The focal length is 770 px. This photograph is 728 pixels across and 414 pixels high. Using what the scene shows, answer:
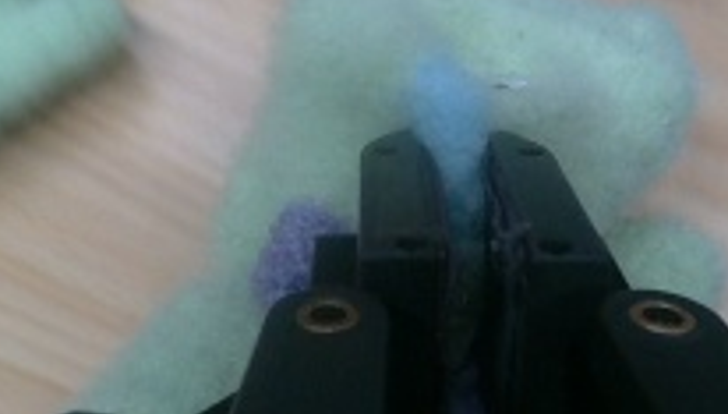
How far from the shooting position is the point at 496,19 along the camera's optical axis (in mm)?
90

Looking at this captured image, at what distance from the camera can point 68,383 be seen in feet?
0.448

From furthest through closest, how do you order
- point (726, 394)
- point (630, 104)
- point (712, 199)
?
point (712, 199) > point (630, 104) > point (726, 394)

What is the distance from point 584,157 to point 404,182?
0.025 metres

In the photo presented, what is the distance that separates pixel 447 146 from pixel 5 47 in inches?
3.91

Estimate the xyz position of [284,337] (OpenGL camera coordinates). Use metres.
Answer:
(-0.006, -0.011, -0.064)

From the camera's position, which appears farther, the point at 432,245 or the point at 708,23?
the point at 708,23

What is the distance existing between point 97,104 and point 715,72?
13.4 cm

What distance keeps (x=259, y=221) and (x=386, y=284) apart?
36 mm

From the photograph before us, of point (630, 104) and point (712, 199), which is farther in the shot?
point (712, 199)

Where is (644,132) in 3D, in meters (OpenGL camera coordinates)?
(0.033, 0.009, -0.090)

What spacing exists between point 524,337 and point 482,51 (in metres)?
0.035

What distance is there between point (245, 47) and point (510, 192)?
0.343ft

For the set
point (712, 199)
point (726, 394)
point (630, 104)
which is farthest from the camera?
point (712, 199)

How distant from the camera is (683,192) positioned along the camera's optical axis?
0.154 m

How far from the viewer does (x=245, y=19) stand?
170mm

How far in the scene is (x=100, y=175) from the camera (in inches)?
6.04

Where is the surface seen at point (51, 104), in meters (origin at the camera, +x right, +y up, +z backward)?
(-0.065, 0.021, -0.160)

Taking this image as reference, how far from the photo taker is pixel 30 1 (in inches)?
5.91

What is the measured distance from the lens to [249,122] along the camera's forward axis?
0.522 feet

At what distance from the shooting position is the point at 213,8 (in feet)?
0.562

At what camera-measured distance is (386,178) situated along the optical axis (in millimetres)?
80

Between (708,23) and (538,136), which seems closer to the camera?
(538,136)
